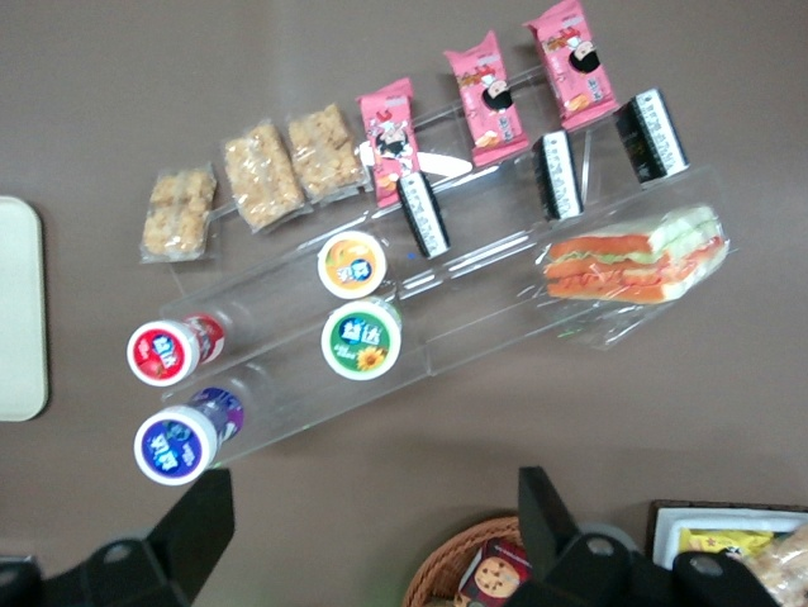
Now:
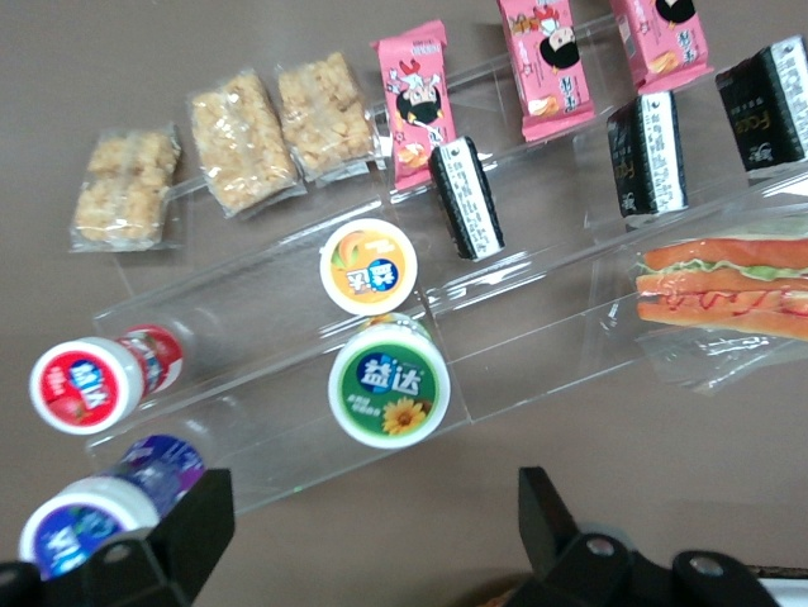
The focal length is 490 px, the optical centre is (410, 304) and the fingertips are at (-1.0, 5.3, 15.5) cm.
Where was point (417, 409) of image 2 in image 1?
[378, 354]
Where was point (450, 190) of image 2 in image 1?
[409, 209]
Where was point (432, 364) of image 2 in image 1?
[387, 324]
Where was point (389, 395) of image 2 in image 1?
[360, 345]
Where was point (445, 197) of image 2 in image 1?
[406, 213]
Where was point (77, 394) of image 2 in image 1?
[158, 358]
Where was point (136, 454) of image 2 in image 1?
[198, 397]
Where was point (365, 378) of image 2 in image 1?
[344, 334]
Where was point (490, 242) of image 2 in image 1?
[439, 245]
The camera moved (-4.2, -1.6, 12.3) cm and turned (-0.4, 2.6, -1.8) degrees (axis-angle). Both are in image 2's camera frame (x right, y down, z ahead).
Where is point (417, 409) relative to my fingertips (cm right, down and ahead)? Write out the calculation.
Same point in image 1: (378, 354)
Lens distortion: small
Corrected for the turn = (378, 354) rotated by (0.4, -2.6, 1.8) degrees = (354, 349)
Parallax in x = 354 − 417 = -63 px
Pixels from centre = 354 − 410 = -56 px
Depth = (focal length × move right − pixels from centre × move ahead) ÷ parallax = (490 × (-4.2) − (-56) × 12.3) ÷ (-63) = (-2058 − (-688.8)) ÷ (-63) = -1369.2 ÷ (-63) = 21.7 cm
Right of the camera = (x − centre x) × depth ÷ focal length = (417 − 410) × 21.7 ÷ 490 = 0.3 cm
Down from the camera = (y − centre y) × depth ÷ focal length = (409 − 304) × 21.7 ÷ 490 = 4.7 cm
From the fingertips = (right, down, depth) − fingertips = (0.3, 4.7, 21.7) − (-1.0, 5.3, 15.5) = (1.3, -0.6, 6.2) cm
Between the fingers? no
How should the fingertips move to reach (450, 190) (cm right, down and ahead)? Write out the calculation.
Same point in image 1: (409, 209)
Lens distortion: small
Corrected for the turn = (409, 209) rotated by (0.4, -2.6, 1.8) degrees = (390, 205)
Parallax in x = 390 − 450 = -60 px
Pixels from centre = 390 − 410 = -20 px
Depth = (focal length × move right − pixels from centre × move ahead) ÷ parallax = (490 × (-4.2) − (-20) × 12.3) ÷ (-60) = (-2058 − (-246)) ÷ (-60) = -1812 ÷ (-60) = 30.2 cm
Right of the camera = (x − centre x) × depth ÷ focal length = (450 − 410) × 30.2 ÷ 490 = 2.5 cm
Down from the camera = (y − centre y) × depth ÷ focal length = (190 − 304) × 30.2 ÷ 490 = -7.0 cm
From the fingertips = (right, down, depth) − fingertips = (2.5, -7.0, 30.2) − (-1.0, 5.3, 15.5) = (3.5, -12.3, 14.7) cm
Between the fingers? no
